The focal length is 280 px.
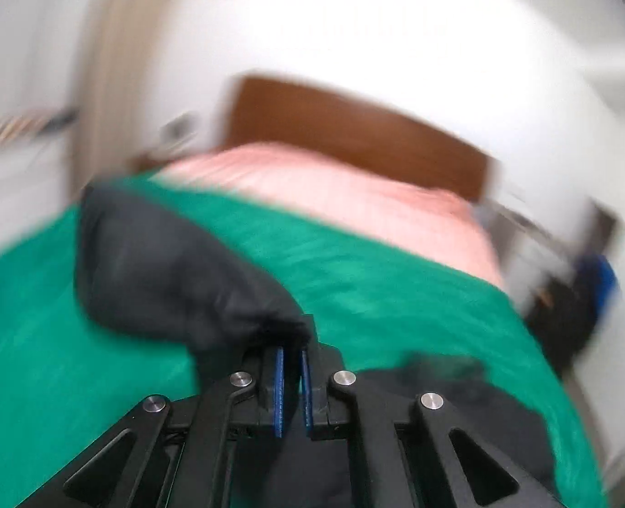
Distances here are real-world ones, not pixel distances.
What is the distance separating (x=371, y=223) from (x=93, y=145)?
1.714 m

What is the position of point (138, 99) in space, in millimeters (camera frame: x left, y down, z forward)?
(1227, -1116, 1529)

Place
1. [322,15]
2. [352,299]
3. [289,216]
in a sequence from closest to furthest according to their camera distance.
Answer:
1. [352,299]
2. [289,216]
3. [322,15]

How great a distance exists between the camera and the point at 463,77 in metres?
1.490

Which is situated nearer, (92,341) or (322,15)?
(92,341)

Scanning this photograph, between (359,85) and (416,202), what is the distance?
2.765 feet

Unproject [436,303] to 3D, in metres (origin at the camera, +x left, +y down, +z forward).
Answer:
(-0.357, 0.141, 0.754)

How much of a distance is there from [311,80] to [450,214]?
4.033 feet

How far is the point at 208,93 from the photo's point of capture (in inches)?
66.17

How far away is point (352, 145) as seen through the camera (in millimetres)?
1668

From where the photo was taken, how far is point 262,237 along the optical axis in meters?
0.735

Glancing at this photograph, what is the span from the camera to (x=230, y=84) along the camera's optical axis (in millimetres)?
1640

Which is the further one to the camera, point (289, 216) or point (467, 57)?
point (467, 57)

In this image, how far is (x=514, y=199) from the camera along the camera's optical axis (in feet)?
6.017

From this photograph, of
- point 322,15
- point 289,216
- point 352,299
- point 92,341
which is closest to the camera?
point 92,341

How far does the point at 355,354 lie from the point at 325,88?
1.638 meters

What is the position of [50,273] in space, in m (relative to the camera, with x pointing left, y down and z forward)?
(0.472, 0.038, 0.349)

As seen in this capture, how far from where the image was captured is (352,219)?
1.185m

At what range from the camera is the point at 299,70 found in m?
1.587

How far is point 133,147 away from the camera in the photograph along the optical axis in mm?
1682

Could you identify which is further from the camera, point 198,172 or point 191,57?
point 191,57

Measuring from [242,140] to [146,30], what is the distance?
3.828 ft

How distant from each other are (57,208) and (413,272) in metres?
1.952
